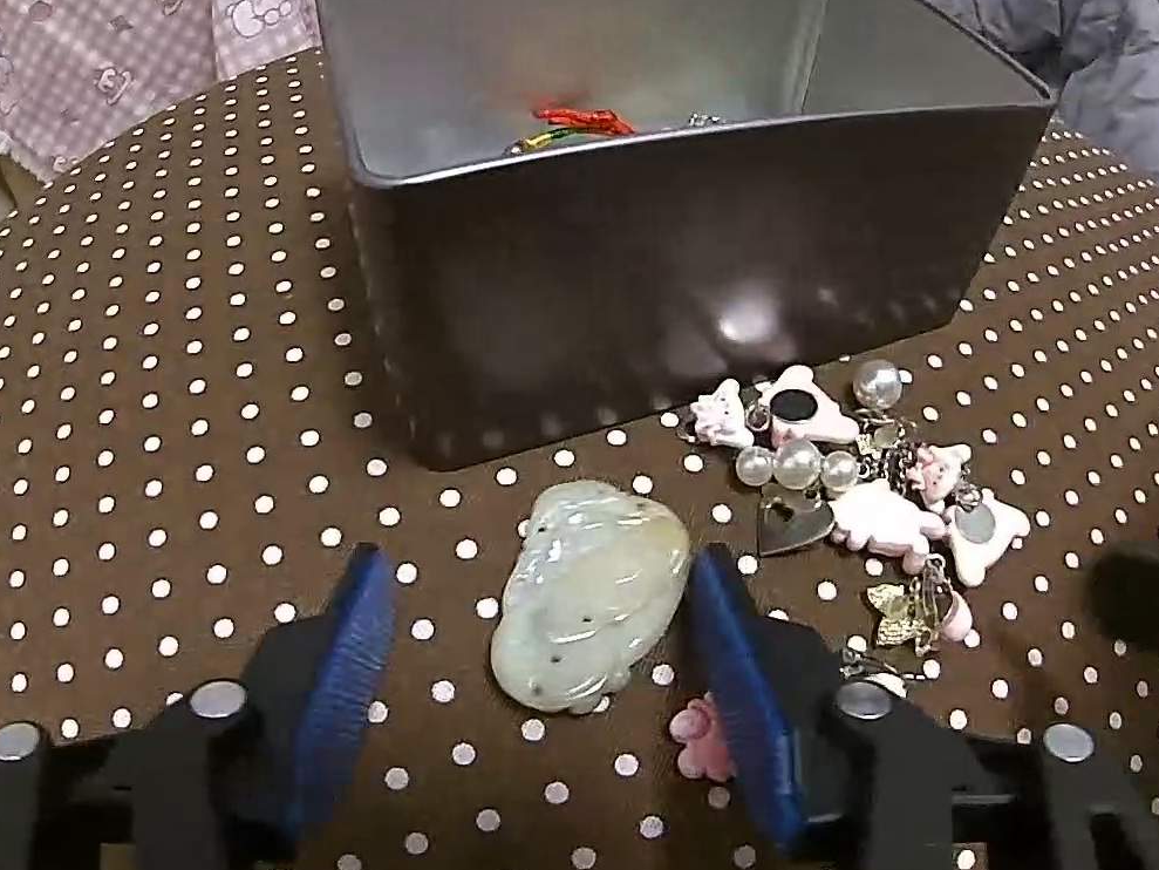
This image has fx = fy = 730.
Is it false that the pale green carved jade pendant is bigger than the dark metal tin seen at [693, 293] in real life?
yes
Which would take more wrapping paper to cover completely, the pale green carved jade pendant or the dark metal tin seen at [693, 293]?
the dark metal tin
